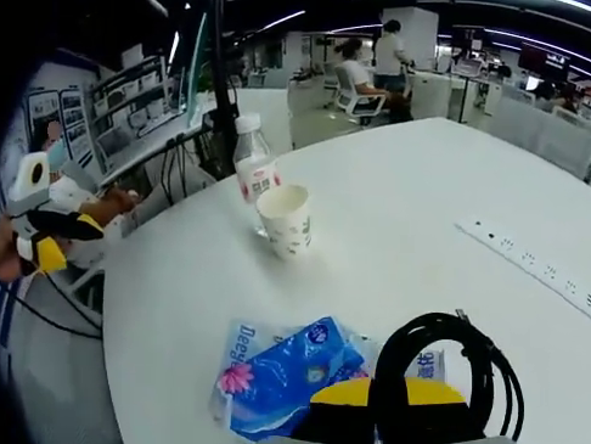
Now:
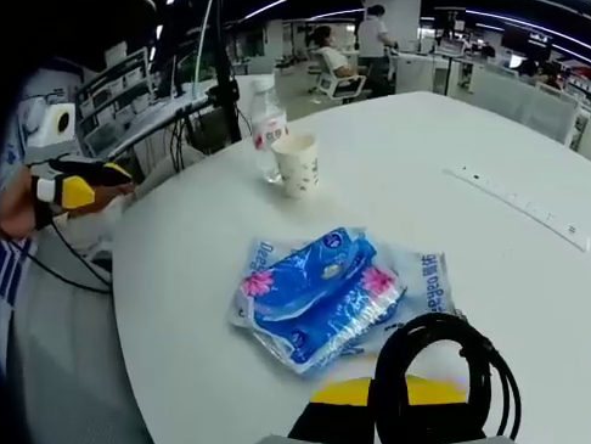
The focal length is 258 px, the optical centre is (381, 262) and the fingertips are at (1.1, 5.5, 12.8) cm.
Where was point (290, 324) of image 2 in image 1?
[269, 434]
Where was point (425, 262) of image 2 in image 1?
[421, 361]
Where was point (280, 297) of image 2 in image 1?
[260, 399]
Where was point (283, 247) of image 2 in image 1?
[266, 333]
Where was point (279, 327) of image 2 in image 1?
[258, 436]
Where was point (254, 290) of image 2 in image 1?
[233, 386]
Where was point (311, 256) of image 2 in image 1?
[294, 352]
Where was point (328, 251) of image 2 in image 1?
[313, 347]
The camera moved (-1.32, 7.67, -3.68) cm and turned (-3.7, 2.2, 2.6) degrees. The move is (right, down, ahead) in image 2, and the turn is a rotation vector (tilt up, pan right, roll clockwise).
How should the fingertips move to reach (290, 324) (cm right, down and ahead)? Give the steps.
Match in image 1: (269, 434)
Lens distortion: too large to triangulate
Estimated depth ~ 19.3 cm
Right of the camera ~ -7.3 cm
Down from the camera ~ 4.9 cm
Offset = (right, down, depth) - fingertips = (-7.3, 4.9, 19.3) - (1.1, 5.5, 12.8) = (-8.4, -0.6, 6.5) cm
Would the fingertips close on that exact spot? no
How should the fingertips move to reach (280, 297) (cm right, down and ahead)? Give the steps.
Match in image 1: (260, 399)
Lens distortion: too large to triangulate
Estimated depth ~ 21.6 cm
Right of the camera ~ -9.0 cm
Down from the camera ~ 3.1 cm
Offset = (right, down, depth) - fingertips = (-9.0, 3.1, 21.6) - (1.1, 5.5, 12.8) = (-10.1, -2.4, 8.8) cm
Would the fingertips close on that exact spot? no
